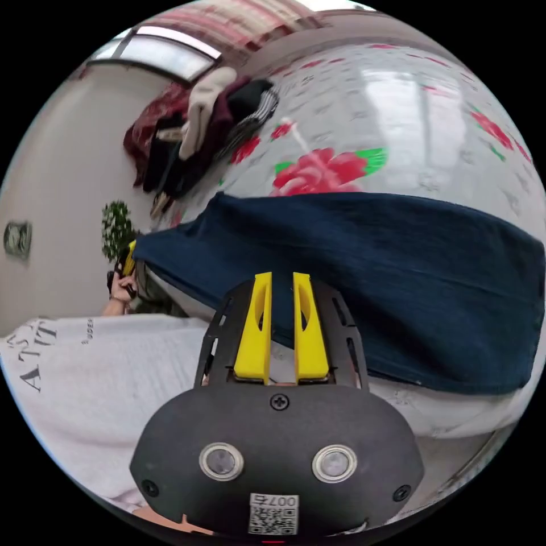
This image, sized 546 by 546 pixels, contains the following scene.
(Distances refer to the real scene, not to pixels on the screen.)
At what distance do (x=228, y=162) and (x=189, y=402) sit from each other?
2.108 feet

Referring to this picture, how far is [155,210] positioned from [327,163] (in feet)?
4.232

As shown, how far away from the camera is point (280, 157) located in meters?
0.309

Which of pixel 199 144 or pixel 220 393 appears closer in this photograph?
pixel 220 393

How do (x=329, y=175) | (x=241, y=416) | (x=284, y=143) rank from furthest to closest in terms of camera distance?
1. (x=284, y=143)
2. (x=329, y=175)
3. (x=241, y=416)

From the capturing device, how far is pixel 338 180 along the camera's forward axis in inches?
8.53

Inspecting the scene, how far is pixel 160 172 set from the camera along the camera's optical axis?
1.715ft

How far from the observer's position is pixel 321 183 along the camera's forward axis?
0.236 m

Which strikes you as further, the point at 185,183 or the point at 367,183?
the point at 185,183

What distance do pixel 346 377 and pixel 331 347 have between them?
16 millimetres

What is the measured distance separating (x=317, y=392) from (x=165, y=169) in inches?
34.37

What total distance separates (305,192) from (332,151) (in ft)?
0.340

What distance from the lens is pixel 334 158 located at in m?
0.224

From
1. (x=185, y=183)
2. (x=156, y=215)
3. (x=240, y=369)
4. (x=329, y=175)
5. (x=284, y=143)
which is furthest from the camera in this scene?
(x=156, y=215)

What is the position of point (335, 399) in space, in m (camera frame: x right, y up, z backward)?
(0.020, -0.041, -0.043)

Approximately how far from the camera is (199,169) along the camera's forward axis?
54.8cm

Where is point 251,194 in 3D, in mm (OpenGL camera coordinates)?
(-57, 199, -345)

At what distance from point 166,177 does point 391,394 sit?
0.997 m

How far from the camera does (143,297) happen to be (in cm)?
113.0

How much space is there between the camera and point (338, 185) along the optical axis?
217mm

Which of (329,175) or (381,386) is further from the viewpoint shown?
(329,175)

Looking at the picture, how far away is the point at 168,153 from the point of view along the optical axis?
1.486 feet

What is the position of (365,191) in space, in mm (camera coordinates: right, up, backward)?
(131, 126, -189)
